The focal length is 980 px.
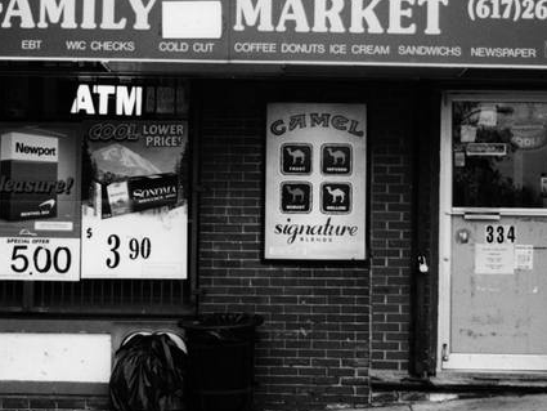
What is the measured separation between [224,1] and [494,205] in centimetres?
283

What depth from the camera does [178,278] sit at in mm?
8052

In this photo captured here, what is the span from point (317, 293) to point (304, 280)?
0.15 metres

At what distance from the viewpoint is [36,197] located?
8.10 m

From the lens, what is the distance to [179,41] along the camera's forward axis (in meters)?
7.11

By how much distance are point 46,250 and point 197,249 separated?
1252mm

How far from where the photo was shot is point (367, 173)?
8.06m

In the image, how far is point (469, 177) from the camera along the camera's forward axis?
26.6 ft

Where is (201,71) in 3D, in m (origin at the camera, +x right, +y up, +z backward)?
(-0.57, 1.06, -7.76)

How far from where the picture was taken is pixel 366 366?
799cm

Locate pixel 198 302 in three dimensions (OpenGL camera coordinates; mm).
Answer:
(-612, -791, -8026)

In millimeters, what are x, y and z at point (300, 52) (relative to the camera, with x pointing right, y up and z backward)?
(196, 1110, -7070)

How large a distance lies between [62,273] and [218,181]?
1500 millimetres

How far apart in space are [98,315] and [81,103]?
5.74 feet

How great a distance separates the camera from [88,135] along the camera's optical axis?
8090 millimetres

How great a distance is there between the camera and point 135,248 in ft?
26.5

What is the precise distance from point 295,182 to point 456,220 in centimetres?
137

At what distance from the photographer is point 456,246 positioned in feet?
26.5
